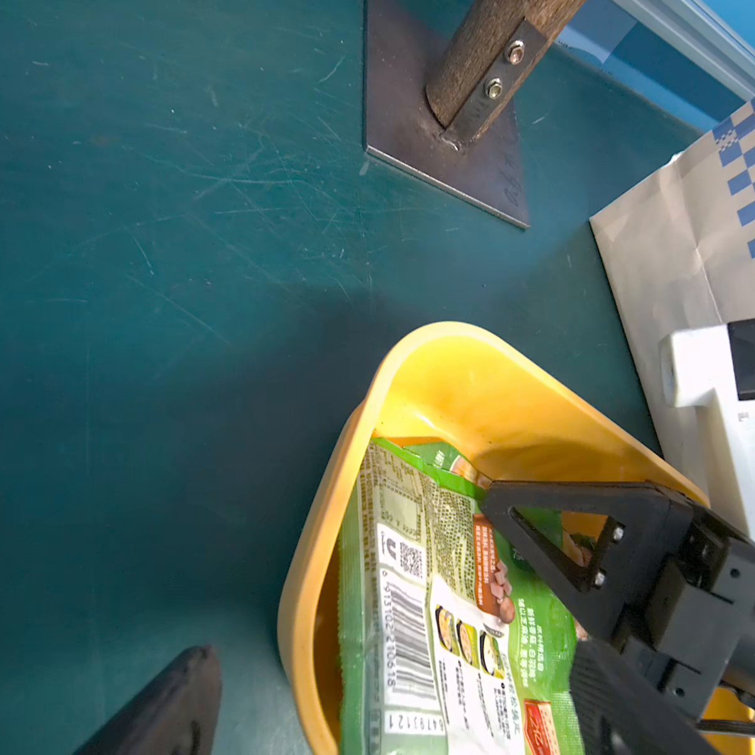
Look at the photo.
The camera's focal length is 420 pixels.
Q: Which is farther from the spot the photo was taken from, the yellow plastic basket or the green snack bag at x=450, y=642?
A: The yellow plastic basket
